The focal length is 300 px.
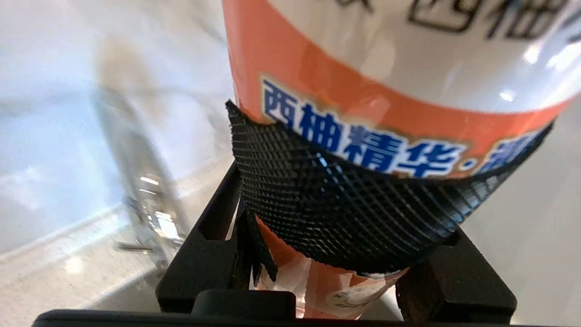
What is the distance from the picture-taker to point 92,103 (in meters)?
0.348

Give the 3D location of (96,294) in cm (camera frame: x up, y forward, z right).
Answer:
(-19.7, 44.5, -30.0)

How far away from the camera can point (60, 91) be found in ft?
1.050

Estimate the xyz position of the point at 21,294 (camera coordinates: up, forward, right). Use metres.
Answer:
(-0.189, 0.431, -0.401)

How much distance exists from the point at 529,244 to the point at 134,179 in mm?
581

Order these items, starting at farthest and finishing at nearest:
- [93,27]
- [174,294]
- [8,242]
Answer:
[8,242] → [93,27] → [174,294]

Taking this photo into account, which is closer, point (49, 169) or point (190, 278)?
point (190, 278)

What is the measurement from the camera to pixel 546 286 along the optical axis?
40.2 cm

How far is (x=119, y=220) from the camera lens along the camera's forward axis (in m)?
0.485

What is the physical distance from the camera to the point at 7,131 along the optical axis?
0.310 meters

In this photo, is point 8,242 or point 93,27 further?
point 8,242

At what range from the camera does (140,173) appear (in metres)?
0.457

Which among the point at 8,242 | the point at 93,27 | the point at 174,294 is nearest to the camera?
the point at 174,294

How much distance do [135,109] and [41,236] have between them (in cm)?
22.9

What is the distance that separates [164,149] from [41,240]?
0.213 metres

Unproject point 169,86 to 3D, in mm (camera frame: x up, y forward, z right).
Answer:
(109, 399, -165)

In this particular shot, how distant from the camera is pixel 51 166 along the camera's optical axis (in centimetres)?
36.2

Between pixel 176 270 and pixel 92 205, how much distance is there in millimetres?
448

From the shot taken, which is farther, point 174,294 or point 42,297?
point 42,297

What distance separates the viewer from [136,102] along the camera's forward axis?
1.254 ft

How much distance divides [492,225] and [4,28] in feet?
1.991

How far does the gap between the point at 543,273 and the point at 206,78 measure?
54.6 centimetres

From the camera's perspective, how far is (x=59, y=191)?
38.9 centimetres
